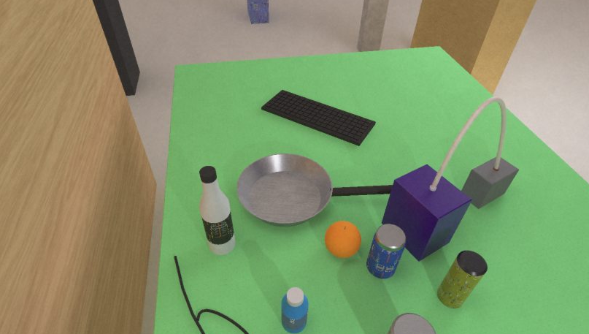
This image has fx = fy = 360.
Prompt: which is nearer, the bottle located at column 215, row 213 or the point at column 278, row 190
Answer in a sentence.
Response: Looking at the bottle located at column 215, row 213 and the point at column 278, row 190, the camera sits closer to the bottle located at column 215, row 213.

Prompt: I'm trying to tell which is farther from the camera, the can located at column 461, row 278 or the point at column 53, row 289. Answer in a sentence.
Response: Seen from the camera, of the can located at column 461, row 278 and the point at column 53, row 289 the further one is the point at column 53, row 289.

Prompt: distance camera the point at column 371, row 259
Answer in a sentence.
Response: The point at column 371, row 259 lies at roughly 29.6 inches from the camera.

Prompt: Could you check which is nearer to the camera, the jar located at column 386, row 251 or the point at column 452, row 237? Answer in a sentence.
Response: The nearer to the camera, of the jar located at column 386, row 251 and the point at column 452, row 237, is the jar located at column 386, row 251.

